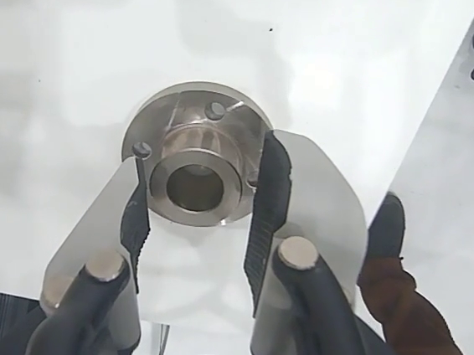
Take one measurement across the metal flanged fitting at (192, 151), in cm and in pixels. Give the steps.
Actual size ~ 5.0 cm
Endpoints: (175, 222), (209, 83)
Size in the image = sqrt((209 - 175)**2 + (222 - 83)**2) = 143 px
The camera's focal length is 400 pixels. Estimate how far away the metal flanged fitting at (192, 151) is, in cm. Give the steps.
Distance = focal length * actual size / size in the image = 400 * 5.0 / 143 = 14.0 cm
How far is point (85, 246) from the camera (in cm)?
9.6
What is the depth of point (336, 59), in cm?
12.4
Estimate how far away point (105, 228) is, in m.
0.10
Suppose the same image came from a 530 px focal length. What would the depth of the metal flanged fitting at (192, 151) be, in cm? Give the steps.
Distance = focal length * actual size / size in the image = 530 * 5.0 / 143 = 18.5 cm
